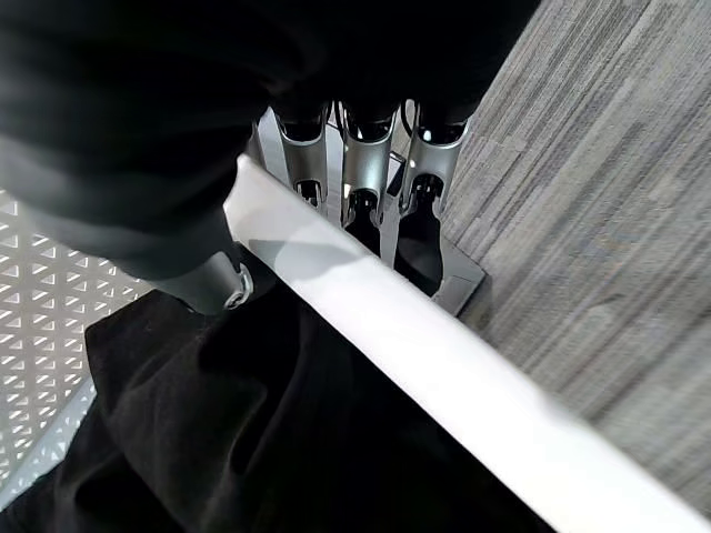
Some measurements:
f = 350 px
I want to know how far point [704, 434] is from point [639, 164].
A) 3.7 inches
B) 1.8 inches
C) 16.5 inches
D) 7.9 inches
C
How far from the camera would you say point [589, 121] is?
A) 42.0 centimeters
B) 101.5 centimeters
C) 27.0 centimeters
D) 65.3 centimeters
D
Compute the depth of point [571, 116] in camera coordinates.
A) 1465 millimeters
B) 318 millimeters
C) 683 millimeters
C
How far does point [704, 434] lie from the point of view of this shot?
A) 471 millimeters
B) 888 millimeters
A
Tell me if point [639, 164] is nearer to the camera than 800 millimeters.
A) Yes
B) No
A
